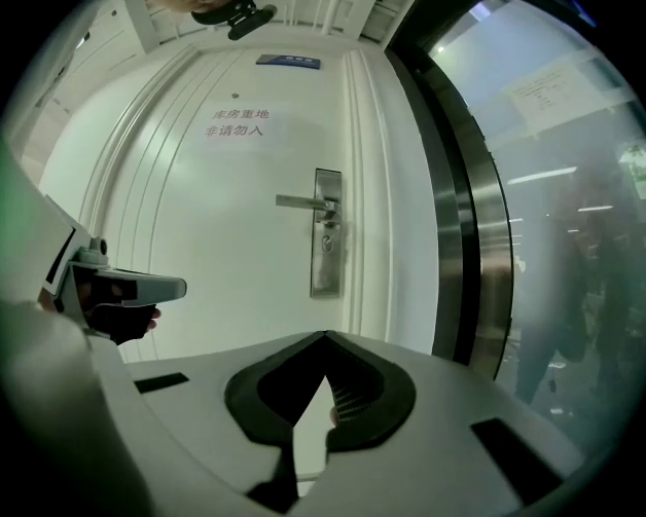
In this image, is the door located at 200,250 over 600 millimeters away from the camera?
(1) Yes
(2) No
2
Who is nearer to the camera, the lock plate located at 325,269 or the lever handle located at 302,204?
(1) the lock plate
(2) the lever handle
2
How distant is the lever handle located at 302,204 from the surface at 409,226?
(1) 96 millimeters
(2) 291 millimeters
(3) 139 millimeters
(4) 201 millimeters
2
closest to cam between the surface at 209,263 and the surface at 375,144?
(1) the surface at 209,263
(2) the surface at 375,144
1
